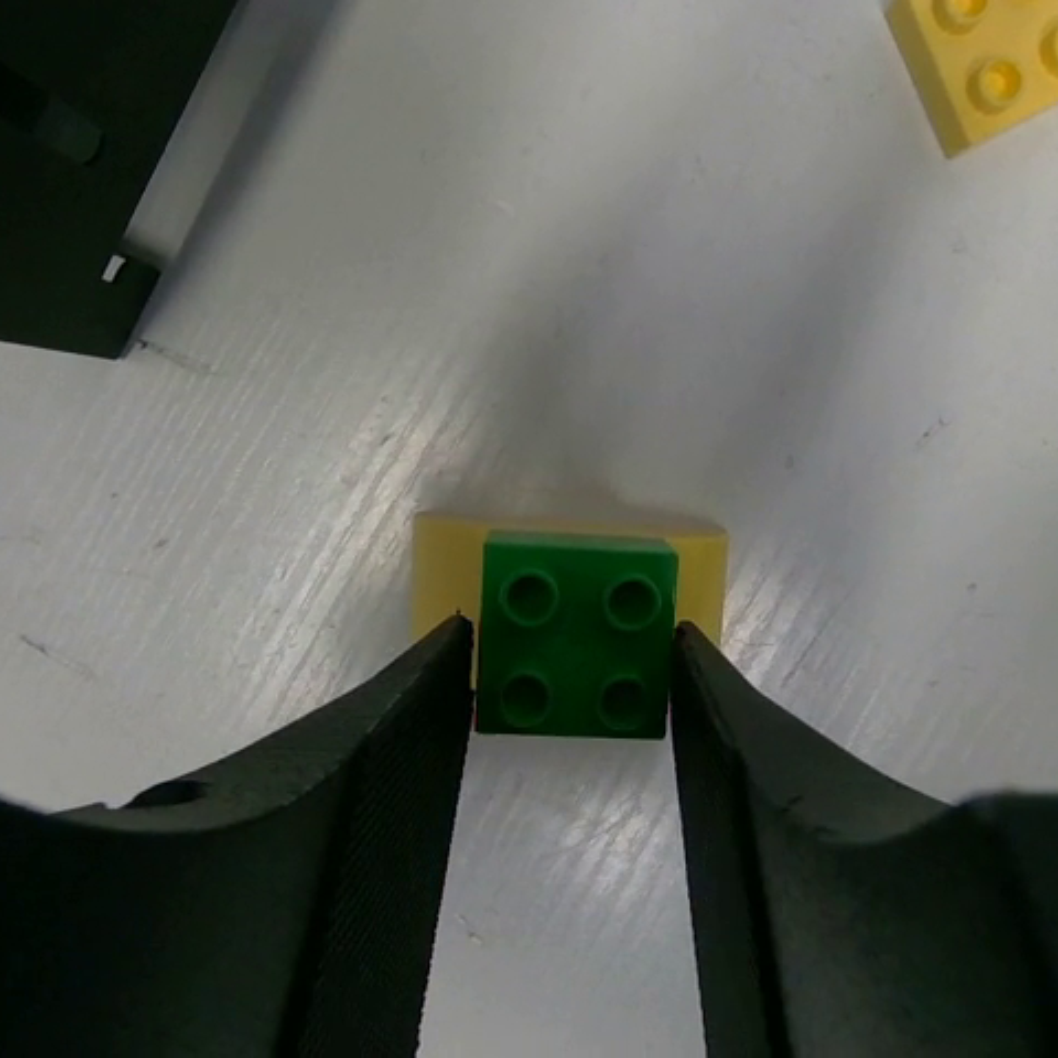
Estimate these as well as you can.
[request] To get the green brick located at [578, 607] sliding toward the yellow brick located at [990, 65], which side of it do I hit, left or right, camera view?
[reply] left
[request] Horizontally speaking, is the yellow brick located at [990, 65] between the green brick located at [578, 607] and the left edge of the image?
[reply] no
